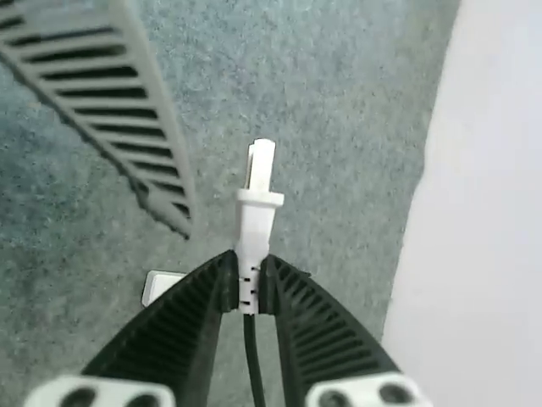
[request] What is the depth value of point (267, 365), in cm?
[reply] approx. 41.0cm
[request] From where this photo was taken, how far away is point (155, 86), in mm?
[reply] approx. 70mm
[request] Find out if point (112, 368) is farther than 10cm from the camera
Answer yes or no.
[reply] no
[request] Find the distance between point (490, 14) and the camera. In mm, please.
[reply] approx. 500mm
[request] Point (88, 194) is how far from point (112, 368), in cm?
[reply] approx. 24.4cm
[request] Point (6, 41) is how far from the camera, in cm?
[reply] approx. 6.1cm
